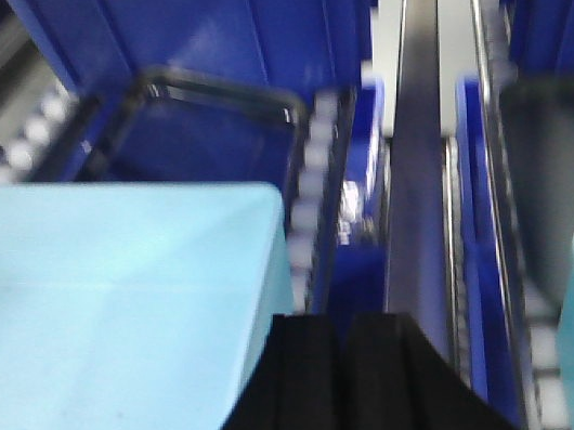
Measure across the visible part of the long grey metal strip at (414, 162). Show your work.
Actual size: about 4.2 cm
Opposite edges: (391, 163), (441, 161)
Apparent size = sqrt((441 - 391)^2 + (163 - 161)^2) = 50 px
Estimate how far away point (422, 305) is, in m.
0.347
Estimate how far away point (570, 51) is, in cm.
47.9
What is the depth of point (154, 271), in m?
0.364
